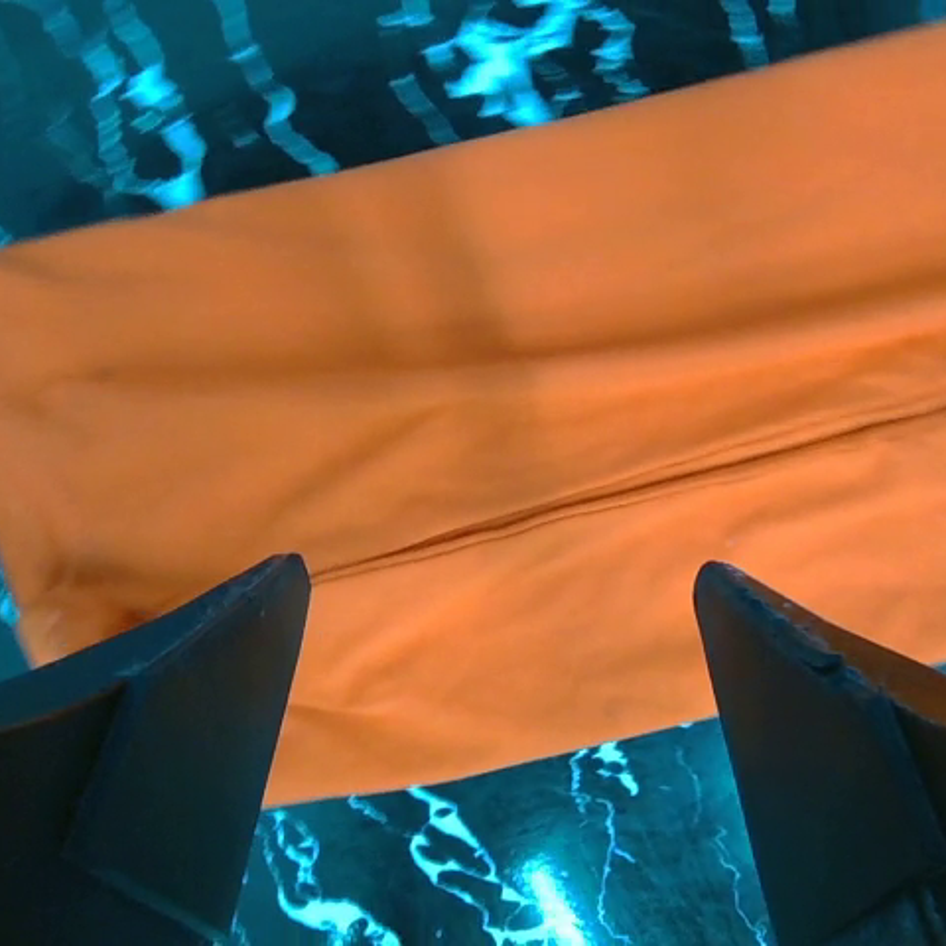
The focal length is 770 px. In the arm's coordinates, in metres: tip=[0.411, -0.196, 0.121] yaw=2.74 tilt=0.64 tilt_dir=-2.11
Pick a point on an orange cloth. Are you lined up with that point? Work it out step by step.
Orange cloth: pixel (791, 324)
Going straight down, the gripper lands at: (473, 467)
Gap right in the picture: about 0.100 m
Gap up in the picture: about 0.047 m
Picture right, in the arm's axes = (cos(yaw), sin(yaw)) = (cos(2.74), sin(2.74)) = (-0.920, 0.391)
Picture up, in the arm's axes = (-sin(yaw), cos(yaw)) = (-0.391, -0.920)
Move = gap right * picture right + gap up * picture up = 0.100 * (-0.920, 0.391) + 0.047 * (-0.391, -0.920) = (-0.110, -0.004) m
Goal = tip + move = (0.411, -0.196) + (-0.110, -0.004) = (0.301, -0.200) m
Distance to move = sqrt((-0.110)^2 + (-0.004)^2) = 0.110 m
Lined up (within 0.02 m)? 0.110 >= 0.02, so no
